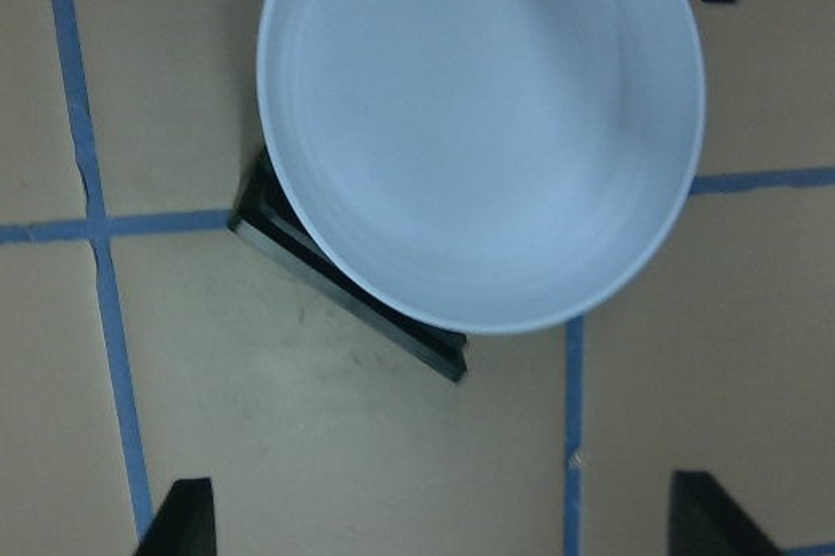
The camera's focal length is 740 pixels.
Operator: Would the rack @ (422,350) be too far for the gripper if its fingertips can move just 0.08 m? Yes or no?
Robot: yes
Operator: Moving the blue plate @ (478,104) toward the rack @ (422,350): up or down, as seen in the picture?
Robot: down
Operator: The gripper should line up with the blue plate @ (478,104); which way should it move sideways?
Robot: right
